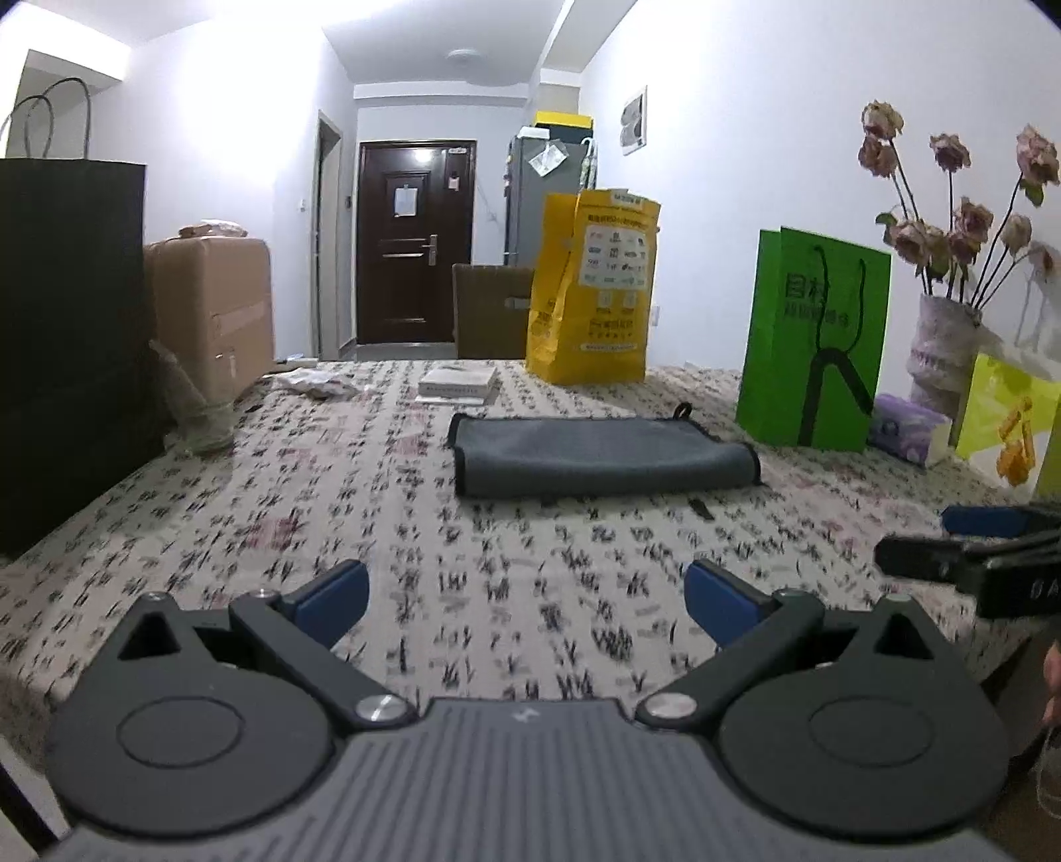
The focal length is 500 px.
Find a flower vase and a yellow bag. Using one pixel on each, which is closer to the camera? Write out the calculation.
Flower vase: at (948, 336), depth ~ 57.2 cm
Yellow bag: at (591, 294), depth ~ 72.3 cm
Comparison: 57.2 < 72.3
Answer: flower vase
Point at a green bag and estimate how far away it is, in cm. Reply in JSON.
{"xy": [819, 309], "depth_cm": 52.0}
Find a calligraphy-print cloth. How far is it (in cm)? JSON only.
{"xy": [491, 600], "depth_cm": 29.3}
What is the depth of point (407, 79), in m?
3.70
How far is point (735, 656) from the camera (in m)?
0.07
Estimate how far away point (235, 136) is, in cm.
219.0
